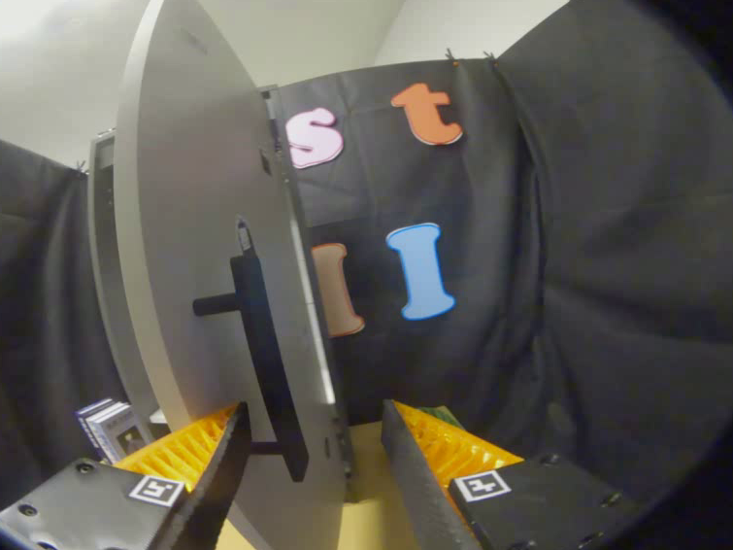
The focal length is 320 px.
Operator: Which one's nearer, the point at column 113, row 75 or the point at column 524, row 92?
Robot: The point at column 524, row 92.
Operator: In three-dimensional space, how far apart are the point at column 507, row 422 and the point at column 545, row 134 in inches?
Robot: Approx. 40 in.
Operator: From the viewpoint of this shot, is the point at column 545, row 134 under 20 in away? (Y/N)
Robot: N.
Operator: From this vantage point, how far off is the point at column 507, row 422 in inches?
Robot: Approx. 35 in.
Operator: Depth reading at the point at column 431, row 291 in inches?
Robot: Approx. 34 in.
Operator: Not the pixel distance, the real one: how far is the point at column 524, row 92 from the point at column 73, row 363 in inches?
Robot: Approx. 67 in.
